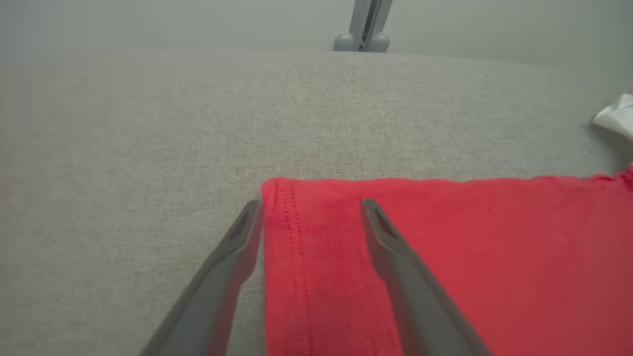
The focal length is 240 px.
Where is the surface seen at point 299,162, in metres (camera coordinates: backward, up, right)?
(-0.151, 0.006, -0.011)

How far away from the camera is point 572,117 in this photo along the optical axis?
0.212 meters

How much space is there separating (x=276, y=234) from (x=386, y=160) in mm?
84

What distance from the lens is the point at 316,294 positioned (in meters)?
0.108

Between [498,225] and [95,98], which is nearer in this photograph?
[498,225]

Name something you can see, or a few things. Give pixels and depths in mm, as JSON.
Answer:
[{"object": "garment", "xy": [445, 257], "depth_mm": 123}, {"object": "post", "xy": [366, 29], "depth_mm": 495}]

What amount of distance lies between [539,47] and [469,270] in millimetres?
682

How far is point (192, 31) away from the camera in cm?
45.6

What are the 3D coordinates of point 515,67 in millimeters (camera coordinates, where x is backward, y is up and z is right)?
(-265, 119, 222)

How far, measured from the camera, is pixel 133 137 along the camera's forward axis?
0.501ft

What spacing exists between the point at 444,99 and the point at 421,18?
1.234ft

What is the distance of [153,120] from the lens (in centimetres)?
16.3

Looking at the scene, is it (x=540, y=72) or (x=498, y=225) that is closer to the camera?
(x=498, y=225)

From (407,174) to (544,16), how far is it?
1.988 ft

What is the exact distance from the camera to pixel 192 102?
0.577 ft

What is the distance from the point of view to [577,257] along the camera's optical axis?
0.422ft

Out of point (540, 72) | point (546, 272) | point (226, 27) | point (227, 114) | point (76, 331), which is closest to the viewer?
point (76, 331)

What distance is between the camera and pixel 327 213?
0.420ft
